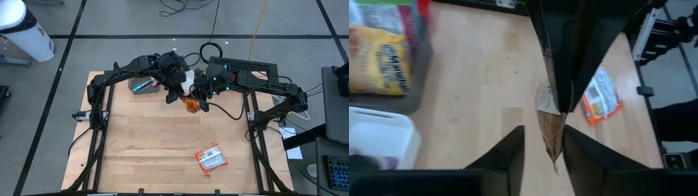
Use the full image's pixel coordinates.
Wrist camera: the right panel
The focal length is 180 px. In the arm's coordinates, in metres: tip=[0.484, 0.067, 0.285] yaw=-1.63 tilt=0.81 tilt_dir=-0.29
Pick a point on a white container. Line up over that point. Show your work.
White container: pixel (379, 135)
Where the gripper would land: (497, 165)
Error right in the image ≈ -0.223 m
Error up in the image ≈ 0.045 m
Image right, in the arm's axes = (cos(yaw), sin(yaw)) = (cos(-1.63), sin(-1.63)) = (-0.059, -0.998)
Image up, in the arm's axes = (-sin(yaw), cos(yaw)) = (0.998, -0.059)
Move = error right × image right + error up × image up = -0.223 × (-0.059, -0.998) + 0.045 × (0.998, -0.059) = (0.058, 0.220) m
Target = tip + move = (0.484, 0.067) + (0.058, 0.220) = (0.542, 0.287) m
Length of the move = √(0.058² + 0.220²) = 0.228 m
Lined up before moving (within 0.02 m)? 0.228 ≥ 0.02, so no
